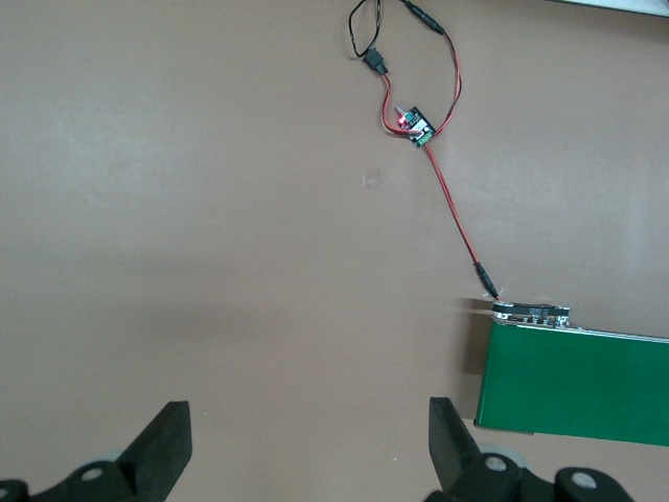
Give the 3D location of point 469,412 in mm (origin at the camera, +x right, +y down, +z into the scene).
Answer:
(207, 246, 632)

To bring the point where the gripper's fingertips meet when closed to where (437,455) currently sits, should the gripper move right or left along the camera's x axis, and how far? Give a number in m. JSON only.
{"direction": "right", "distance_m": 0.045}

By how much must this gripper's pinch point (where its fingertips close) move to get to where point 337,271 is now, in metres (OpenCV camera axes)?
(0.009, -0.039, 0.441)

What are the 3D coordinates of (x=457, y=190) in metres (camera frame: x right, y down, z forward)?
(0.176, -0.096, 0.597)

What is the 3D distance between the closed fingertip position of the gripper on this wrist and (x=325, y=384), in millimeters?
478

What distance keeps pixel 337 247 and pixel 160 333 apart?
0.296 m

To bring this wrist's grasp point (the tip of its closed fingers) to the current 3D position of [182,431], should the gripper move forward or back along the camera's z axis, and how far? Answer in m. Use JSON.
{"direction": "back", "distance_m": 0.021}

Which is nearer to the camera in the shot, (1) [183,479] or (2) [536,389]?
(2) [536,389]

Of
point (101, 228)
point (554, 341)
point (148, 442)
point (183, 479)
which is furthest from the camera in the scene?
point (183, 479)

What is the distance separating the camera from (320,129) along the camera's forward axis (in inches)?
22.96

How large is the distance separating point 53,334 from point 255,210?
35.9 centimetres

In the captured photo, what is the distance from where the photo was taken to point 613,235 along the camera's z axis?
60.8 centimetres

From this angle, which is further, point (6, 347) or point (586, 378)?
point (6, 347)

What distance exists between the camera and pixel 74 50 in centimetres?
56.5

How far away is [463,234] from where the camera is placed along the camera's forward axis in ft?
1.976

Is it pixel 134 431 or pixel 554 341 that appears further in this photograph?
pixel 134 431

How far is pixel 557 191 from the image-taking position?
0.600 metres

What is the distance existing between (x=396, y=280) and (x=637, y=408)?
1.237 ft

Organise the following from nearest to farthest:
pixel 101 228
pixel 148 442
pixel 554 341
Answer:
1. pixel 148 442
2. pixel 554 341
3. pixel 101 228

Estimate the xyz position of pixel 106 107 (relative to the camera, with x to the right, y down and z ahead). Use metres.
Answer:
(-0.331, -0.212, 0.574)

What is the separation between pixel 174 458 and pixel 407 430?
563mm

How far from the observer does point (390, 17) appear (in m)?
0.568

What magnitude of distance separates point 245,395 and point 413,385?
0.260m

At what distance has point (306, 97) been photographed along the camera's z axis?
0.578m

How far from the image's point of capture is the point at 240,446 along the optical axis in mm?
629

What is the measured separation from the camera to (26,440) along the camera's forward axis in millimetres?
620

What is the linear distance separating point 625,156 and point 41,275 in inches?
34.87
